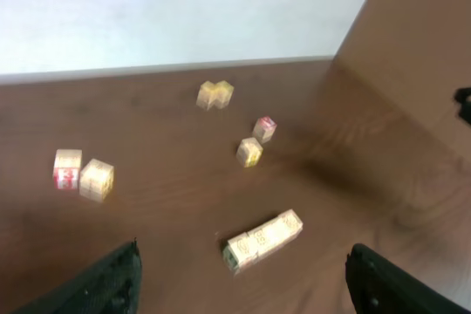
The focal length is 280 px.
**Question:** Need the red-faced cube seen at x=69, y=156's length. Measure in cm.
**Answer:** 5.2 cm

